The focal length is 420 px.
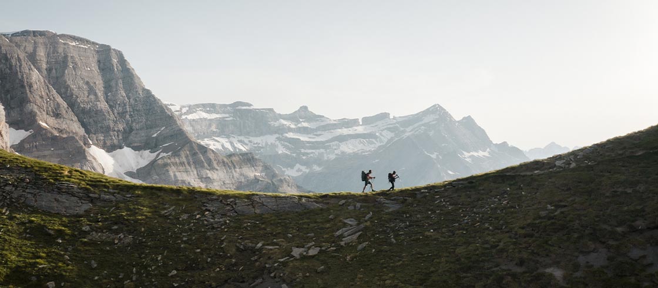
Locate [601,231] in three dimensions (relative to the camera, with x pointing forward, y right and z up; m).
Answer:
(24.09, 15.79, -5.09)

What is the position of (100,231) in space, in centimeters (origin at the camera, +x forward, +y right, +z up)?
(3100, -1703, -651)

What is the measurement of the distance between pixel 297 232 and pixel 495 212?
1514cm

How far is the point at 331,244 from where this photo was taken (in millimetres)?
29766

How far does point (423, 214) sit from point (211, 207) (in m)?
18.4

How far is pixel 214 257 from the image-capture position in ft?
94.5

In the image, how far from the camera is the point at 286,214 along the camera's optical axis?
120 feet

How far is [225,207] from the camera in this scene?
3709cm

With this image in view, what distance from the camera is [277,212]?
3684 cm

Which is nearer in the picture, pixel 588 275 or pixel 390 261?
pixel 588 275

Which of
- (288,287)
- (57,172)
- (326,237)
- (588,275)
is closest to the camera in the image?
(588,275)

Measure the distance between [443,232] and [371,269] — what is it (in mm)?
6942

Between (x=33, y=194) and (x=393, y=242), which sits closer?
(x=393, y=242)

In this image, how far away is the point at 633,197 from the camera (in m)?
27.0

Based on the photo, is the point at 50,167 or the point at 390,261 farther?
the point at 50,167

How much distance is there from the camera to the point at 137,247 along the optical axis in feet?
96.6

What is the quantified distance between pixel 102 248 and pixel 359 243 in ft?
58.9

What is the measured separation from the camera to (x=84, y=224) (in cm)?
3138

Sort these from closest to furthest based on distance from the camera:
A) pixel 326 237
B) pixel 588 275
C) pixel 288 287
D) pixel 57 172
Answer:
pixel 588 275, pixel 288 287, pixel 326 237, pixel 57 172

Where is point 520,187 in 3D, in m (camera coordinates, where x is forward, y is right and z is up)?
(35.06, 16.19, -3.69)

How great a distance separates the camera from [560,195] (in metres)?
30.9

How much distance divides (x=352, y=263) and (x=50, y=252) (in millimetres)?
19897

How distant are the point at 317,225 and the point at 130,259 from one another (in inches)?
538
